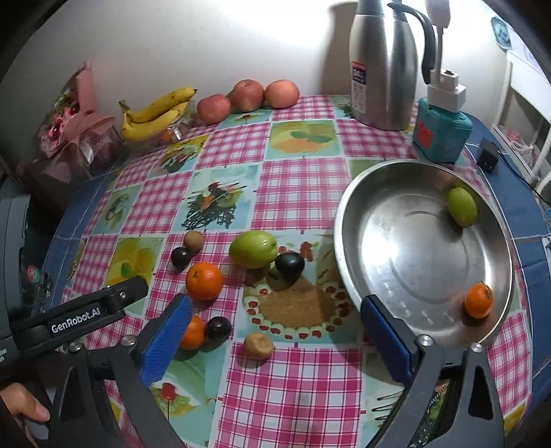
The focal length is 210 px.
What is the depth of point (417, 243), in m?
0.194
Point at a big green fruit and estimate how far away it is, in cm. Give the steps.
Location: (253, 250)
Opposite edges: (229, 250), (277, 250)
Span in the image = 277 - 229 = 48 px
Actual span ≈ 4.8 cm
Distance from the camera = focal length * actual span / span in the image = 210 * 4.8 / 48 = 21.0 cm
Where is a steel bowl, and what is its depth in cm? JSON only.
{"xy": [347, 221], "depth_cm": 19.7}
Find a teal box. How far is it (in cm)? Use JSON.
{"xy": [442, 133], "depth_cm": 19.8}
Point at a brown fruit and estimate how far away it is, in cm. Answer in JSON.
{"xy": [258, 346], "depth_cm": 15.7}
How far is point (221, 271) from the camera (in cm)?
22.4
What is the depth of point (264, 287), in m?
0.206
